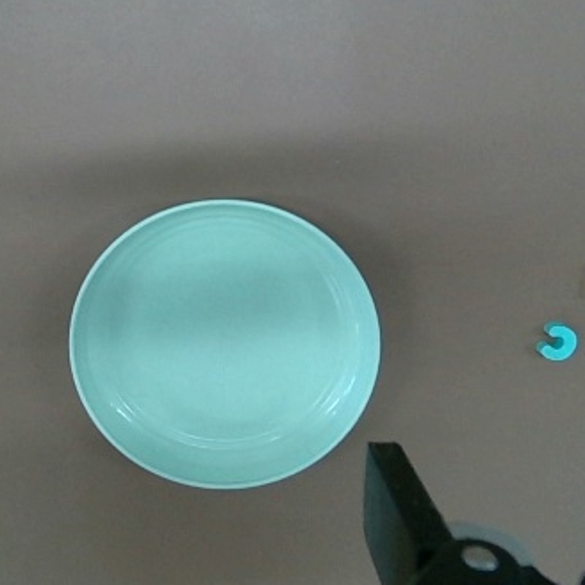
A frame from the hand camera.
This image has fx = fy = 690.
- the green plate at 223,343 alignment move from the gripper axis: 2.1 cm right; 6.1 cm down
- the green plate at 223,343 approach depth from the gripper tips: 29.2 cm
